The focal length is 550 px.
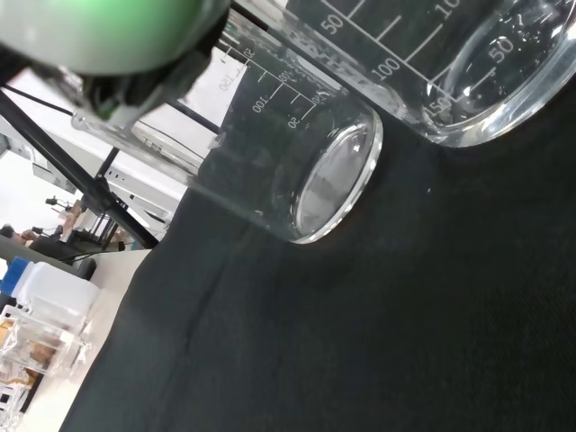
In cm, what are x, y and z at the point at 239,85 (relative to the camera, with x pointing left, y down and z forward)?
(2.0, -5.4, 22.4)

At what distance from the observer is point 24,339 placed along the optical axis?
0.624m

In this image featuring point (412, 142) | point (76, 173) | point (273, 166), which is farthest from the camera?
point (76, 173)

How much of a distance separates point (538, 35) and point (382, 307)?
0.079 metres

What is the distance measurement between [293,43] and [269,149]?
0.299ft

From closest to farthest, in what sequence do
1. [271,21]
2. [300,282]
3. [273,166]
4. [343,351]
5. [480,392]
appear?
[480,392] → [271,21] → [343,351] → [300,282] → [273,166]

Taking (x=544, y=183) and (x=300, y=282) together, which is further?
(x=300, y=282)

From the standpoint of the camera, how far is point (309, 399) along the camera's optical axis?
162 millimetres

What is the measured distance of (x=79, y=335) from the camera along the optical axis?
650mm

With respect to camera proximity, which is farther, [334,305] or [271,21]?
[334,305]

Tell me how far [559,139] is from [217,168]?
0.430ft

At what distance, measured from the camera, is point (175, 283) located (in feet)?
1.213

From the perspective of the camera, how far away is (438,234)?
14.7 centimetres

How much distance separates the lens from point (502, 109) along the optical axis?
138 mm

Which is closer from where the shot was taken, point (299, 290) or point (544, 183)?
point (544, 183)

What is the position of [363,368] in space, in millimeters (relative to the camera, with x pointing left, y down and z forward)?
(-19, 40, 147)

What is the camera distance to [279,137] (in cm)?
23.6

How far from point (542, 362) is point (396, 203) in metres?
0.080

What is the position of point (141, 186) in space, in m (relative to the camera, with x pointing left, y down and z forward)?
(0.660, -0.136, 2.449)

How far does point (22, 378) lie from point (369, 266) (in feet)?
2.793

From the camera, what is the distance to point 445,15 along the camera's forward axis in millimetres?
126

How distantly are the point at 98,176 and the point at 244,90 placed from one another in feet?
1.568

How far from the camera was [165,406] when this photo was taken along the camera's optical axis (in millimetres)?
268
